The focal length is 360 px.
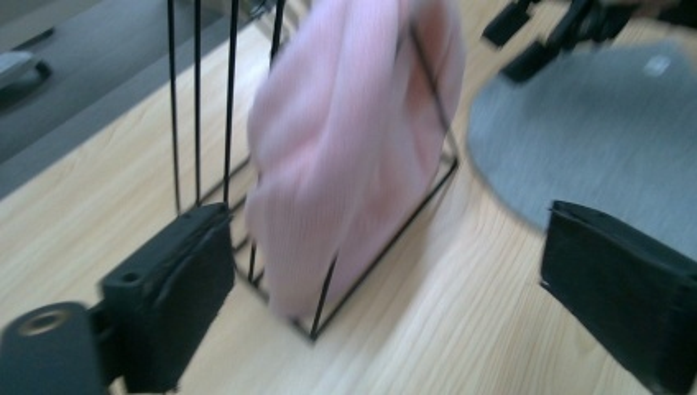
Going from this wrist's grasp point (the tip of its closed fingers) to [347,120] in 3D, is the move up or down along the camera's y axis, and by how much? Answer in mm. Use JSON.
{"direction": "up", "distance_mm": 32}

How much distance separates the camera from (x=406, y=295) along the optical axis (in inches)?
9.94

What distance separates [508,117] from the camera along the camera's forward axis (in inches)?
12.93

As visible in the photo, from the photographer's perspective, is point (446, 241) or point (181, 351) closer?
point (181, 351)

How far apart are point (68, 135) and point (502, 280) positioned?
1497mm

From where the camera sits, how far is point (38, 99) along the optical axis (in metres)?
1.362

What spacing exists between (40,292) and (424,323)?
296 mm

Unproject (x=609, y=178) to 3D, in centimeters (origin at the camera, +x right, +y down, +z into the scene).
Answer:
(21.4, -1.5, 28.8)

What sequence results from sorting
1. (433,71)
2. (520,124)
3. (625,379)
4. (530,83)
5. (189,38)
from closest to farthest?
(433,71)
(625,379)
(520,124)
(530,83)
(189,38)

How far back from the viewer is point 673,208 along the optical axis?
0.270 m

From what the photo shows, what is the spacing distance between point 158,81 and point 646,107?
1494 mm

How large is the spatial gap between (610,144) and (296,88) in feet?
0.993

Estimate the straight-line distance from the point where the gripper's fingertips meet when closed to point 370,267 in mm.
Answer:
159

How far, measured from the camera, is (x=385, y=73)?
11.8cm

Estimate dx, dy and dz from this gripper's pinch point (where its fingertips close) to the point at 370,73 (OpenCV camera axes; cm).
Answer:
(-0.3, -4.7, 0.3)

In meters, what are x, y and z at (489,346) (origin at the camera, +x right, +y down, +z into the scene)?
(0.092, 0.097, 0.230)

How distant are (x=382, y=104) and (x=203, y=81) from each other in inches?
13.83

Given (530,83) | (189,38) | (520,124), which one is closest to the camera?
(520,124)

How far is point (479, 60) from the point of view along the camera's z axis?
0.389m

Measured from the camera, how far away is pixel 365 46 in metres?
0.114

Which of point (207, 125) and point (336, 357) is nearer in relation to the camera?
point (336, 357)

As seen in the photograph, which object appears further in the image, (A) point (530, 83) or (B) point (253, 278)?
(A) point (530, 83)

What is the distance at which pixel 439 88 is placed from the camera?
0.185 meters

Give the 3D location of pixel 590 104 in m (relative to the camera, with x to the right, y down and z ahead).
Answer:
(0.231, -0.087, 0.335)

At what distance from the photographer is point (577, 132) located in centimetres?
31.6

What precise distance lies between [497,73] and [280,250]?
0.321 m

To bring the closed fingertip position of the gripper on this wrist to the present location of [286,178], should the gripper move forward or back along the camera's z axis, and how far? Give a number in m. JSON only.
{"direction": "forward", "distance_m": 0.028}
